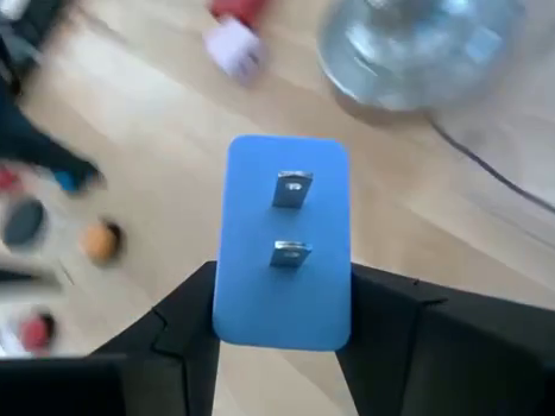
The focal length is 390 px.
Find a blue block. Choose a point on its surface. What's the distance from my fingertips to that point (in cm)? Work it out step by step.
Where the fingertips would meet: at (276, 278), depth ≈ 10.9 cm
Blue block: at (281, 307), depth ≈ 7.7 cm
Forward = object depth - fingertip depth = 7.7 - 10.9 = -3.2 cm
Right of the fingertips ≈ -0.2 cm
Down from the fingertips ≈ 0.0 cm
Straight-line distance = sqrt(forward^2 + right^2 + down^2) = sqrt((-3.2)^2 + (-0.2)^2 + 0.0^2) = 3.2 cm
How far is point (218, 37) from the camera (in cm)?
36.0
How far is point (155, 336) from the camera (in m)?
0.062
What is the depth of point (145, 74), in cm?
43.2
